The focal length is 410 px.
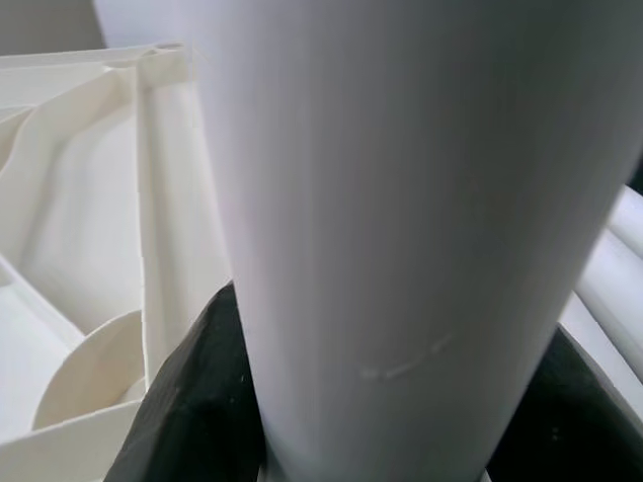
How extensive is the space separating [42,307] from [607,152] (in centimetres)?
18.7

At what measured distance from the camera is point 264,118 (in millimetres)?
47

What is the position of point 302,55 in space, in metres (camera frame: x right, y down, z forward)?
(-0.002, -0.019, 0.042)

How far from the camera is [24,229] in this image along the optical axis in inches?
8.16

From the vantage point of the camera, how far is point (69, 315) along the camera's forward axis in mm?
157

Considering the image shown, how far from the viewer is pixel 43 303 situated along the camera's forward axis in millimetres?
163

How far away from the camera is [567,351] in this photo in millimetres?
65

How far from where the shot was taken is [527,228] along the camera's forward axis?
0.05 m

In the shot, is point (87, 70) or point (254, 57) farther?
point (87, 70)

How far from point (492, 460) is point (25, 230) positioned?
0.23 metres

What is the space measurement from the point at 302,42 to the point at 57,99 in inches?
14.99

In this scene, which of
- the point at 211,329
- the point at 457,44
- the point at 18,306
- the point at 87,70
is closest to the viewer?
the point at 457,44

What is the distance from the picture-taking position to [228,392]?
57 mm

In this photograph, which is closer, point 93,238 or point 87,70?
point 93,238

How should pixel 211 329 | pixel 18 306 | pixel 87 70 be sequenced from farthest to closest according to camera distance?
pixel 87 70, pixel 18 306, pixel 211 329

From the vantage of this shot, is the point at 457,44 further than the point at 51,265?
No

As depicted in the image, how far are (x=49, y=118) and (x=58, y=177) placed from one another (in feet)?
0.31

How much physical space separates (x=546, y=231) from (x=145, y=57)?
1.456 feet

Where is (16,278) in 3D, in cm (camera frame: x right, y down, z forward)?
(-13.2, 1.6, 17.6)

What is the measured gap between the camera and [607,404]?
59mm

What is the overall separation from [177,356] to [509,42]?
0.200ft

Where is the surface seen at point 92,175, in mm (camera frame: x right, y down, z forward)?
(-144, -41, 256)

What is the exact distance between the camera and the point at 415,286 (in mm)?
52
